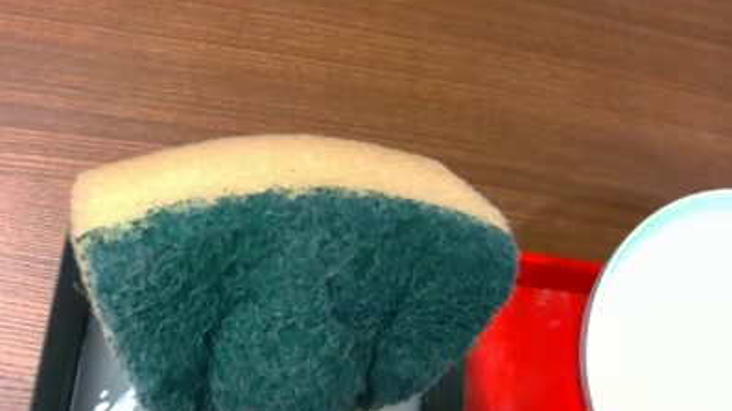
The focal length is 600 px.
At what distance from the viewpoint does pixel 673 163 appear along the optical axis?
0.40m

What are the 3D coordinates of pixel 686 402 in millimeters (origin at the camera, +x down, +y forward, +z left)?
(106, 334, -170)

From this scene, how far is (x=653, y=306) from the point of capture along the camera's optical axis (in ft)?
1.12

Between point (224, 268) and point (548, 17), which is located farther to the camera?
point (548, 17)

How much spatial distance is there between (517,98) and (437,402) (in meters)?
0.20

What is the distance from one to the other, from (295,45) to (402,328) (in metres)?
0.30

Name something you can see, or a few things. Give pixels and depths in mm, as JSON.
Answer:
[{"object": "green-and-yellow sponge", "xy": [295, 290], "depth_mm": 71}]

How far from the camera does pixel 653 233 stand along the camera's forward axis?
0.34 m

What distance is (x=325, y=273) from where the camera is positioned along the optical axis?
2.82 inches

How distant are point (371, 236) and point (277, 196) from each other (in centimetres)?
1.2

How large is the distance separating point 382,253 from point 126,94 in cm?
29.2

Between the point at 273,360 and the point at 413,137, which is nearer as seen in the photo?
the point at 273,360

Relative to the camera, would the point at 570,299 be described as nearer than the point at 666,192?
Yes

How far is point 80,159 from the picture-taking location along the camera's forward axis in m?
0.30

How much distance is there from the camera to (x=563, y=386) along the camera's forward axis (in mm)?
326

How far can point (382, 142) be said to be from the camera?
0.35 meters

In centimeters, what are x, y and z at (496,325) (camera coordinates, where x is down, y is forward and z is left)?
(6.5, 32.8, -6.9)

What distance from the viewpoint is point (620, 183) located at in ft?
1.25
